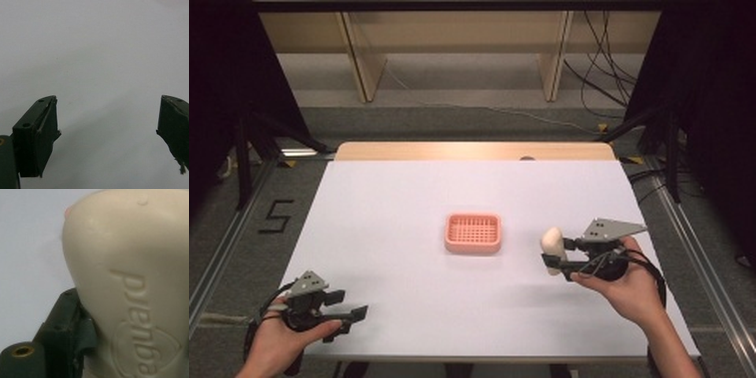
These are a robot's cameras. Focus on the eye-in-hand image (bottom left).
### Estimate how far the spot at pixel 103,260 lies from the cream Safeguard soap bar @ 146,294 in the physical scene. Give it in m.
0.017 metres

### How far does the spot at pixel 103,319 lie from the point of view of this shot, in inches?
3.2 inches

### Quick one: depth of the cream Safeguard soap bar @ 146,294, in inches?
3.0 inches

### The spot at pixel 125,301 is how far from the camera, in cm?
7.8 centimetres

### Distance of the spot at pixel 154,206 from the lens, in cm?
7.3 centimetres

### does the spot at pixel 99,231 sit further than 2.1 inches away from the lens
yes

